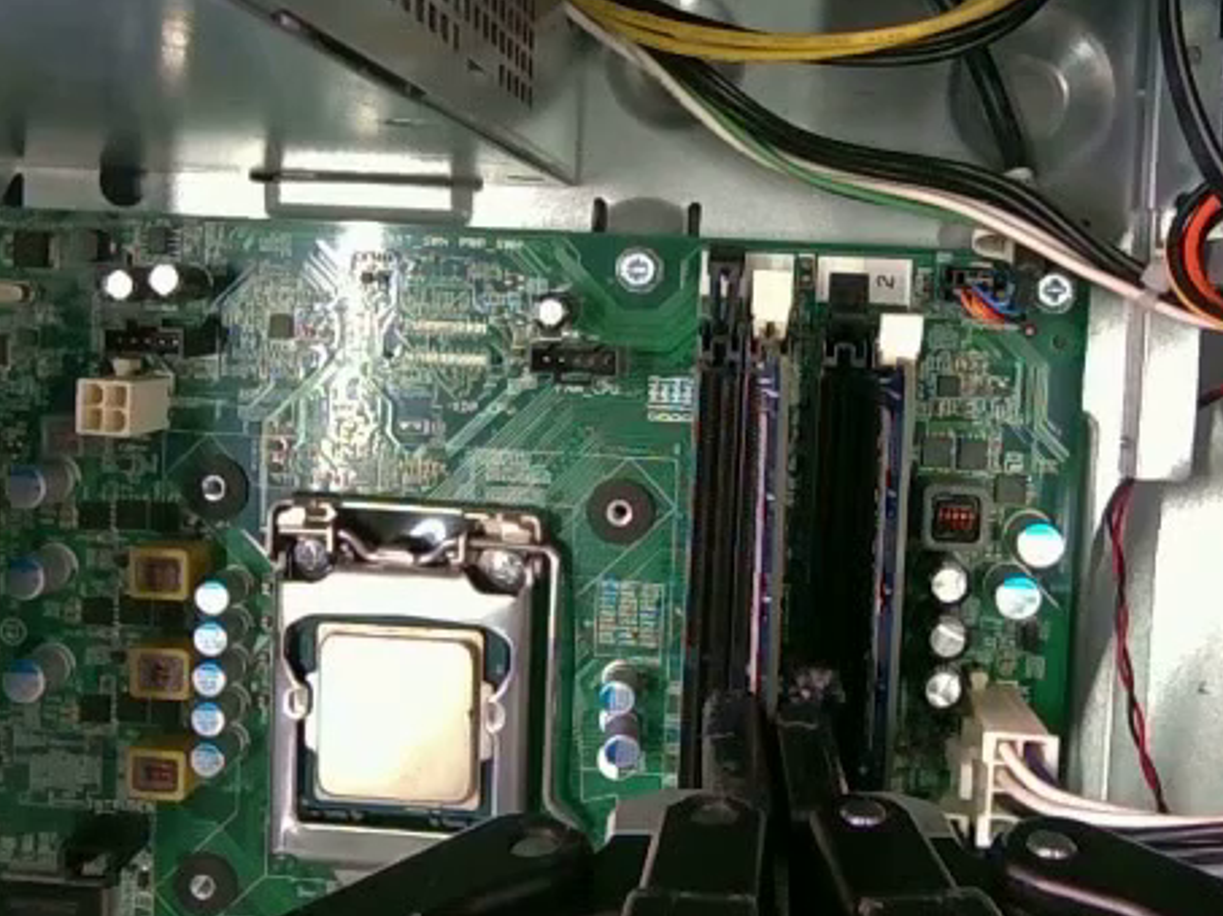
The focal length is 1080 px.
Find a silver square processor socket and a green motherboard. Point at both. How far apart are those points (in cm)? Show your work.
Silver square processor socket: pixel (392, 730), depth ≈ 19.0 cm
Green motherboard: pixel (103, 409), depth ≈ 18.6 cm
Offset in the image plane ≈ 7.6 cm
Depth offset = 19.0 - 18.6 = 0.4 cm
Total distance = √(offset in the image plane² + depth offset²) = √(7.6² + 0.4²) = 7.6 cm
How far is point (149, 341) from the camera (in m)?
0.195
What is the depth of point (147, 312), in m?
0.195
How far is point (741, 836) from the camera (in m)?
0.099
